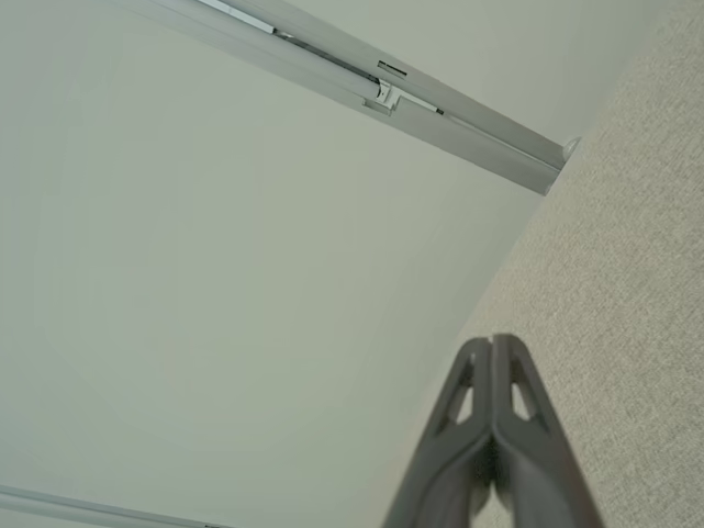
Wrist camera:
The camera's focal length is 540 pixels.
Q: What depth does the camera see point <279, 493> at?
A: about 116.3 cm
Q: Would you say point <596, 395> or point <358, 458> is farther from the camera?
A: point <358, 458>
Q: Okay, how far behind point <582, 222> does point <233, 482> sit?
A: about 82.8 cm
Q: Nearer to camera: point <612, 223>, or point <428, 74>?
A: point <612, 223>
Q: Quick check: how far is point <582, 222> from point <279, 493>?
A: about 102.4 cm
